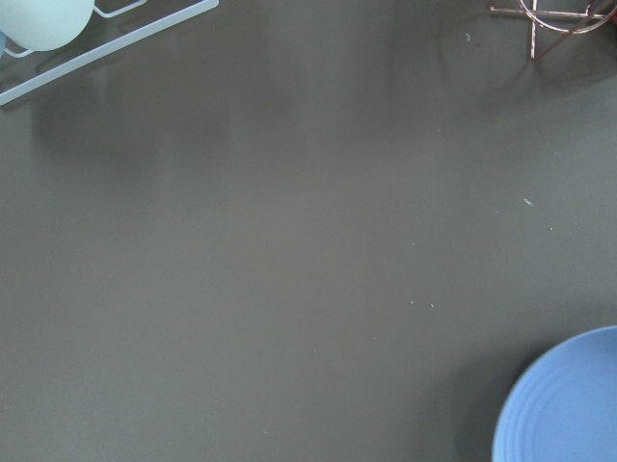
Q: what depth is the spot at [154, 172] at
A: Roughly 39.9 centimeters.
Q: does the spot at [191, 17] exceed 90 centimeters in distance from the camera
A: nope
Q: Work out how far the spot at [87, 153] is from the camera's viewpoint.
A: Maybe 40.1 centimeters.
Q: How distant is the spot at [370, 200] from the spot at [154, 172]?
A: About 19.3 centimeters, straight-line.
